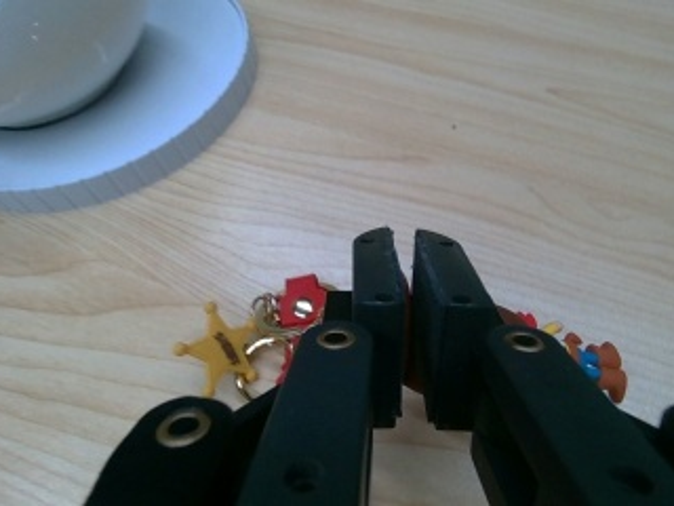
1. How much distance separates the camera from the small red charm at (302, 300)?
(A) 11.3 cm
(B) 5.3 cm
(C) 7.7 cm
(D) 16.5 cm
(D) 16.5 cm
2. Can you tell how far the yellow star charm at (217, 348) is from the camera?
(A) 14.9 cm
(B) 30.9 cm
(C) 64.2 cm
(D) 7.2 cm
(A) 14.9 cm
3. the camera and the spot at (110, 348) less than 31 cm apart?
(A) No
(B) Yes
(B) Yes
